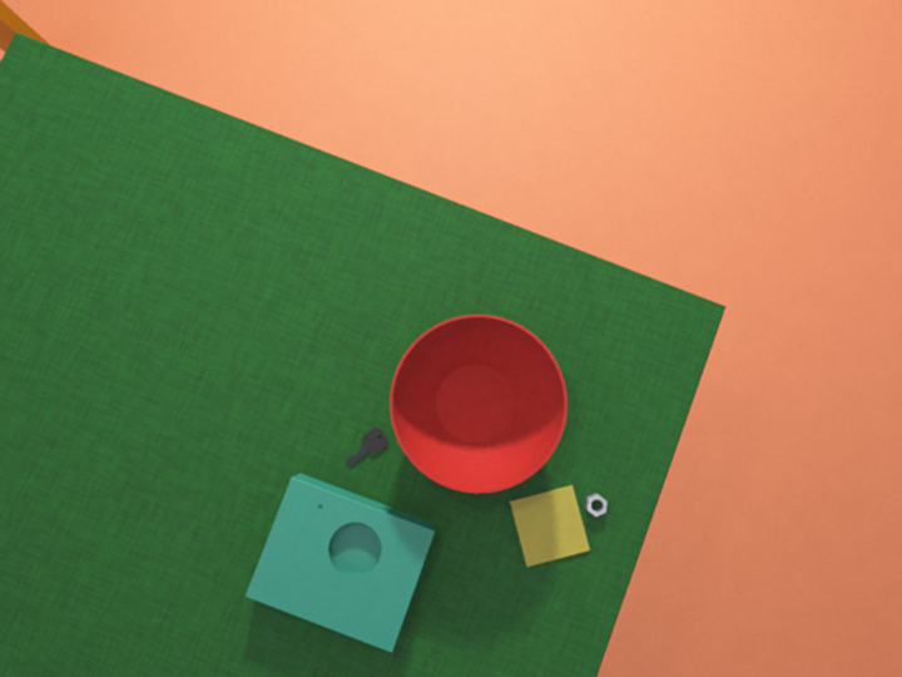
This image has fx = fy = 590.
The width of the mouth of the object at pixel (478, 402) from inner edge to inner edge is 0.159 metres.
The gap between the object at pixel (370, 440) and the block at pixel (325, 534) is 0.026 metres.
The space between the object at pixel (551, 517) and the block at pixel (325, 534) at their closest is 0.080 metres.
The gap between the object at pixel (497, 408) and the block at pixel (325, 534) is 0.056 metres.
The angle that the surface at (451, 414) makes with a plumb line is 90°.
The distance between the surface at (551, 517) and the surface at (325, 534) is 0.229 metres.
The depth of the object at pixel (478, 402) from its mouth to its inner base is 0.074 metres.
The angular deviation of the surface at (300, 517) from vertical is 90°.
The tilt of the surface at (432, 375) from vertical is 42°.
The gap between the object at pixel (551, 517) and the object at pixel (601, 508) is 0.007 metres.
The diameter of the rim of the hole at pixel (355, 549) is 0.052 metres.
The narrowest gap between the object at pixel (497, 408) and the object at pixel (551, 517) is 0.049 metres.
